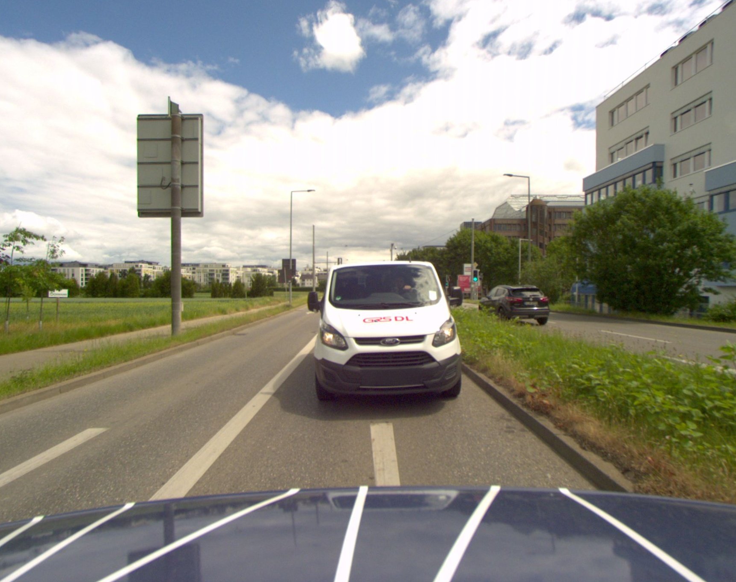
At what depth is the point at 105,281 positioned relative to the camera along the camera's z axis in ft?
230

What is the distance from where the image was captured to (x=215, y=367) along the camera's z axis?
8.54 metres

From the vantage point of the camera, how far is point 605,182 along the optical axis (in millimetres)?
38848

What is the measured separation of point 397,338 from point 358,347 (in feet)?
1.70

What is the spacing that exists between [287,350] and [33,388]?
5.37 metres

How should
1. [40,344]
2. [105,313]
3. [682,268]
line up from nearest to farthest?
[40,344] < [682,268] < [105,313]

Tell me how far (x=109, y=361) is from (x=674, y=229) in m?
19.9

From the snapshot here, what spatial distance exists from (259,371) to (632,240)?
16.8 metres

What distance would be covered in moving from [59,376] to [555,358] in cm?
863

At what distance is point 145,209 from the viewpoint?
1296 cm

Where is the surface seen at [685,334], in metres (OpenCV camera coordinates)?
(10.32, 1.42, 12.78)

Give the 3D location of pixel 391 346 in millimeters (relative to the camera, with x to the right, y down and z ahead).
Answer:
(268, 660, 4612)

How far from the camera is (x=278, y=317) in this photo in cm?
2160

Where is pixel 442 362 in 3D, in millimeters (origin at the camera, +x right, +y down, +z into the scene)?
(878, 855, 4651)

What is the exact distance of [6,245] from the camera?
19010mm

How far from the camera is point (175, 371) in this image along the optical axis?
26.8 feet

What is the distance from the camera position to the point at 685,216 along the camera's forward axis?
16.1 metres

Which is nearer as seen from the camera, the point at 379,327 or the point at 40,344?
the point at 379,327

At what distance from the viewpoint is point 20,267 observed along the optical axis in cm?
1944

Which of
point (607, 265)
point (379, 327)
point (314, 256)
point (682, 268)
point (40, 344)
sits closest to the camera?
point (379, 327)

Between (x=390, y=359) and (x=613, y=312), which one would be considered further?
(x=613, y=312)

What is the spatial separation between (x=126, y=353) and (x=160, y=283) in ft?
226

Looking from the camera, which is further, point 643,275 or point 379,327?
point 643,275
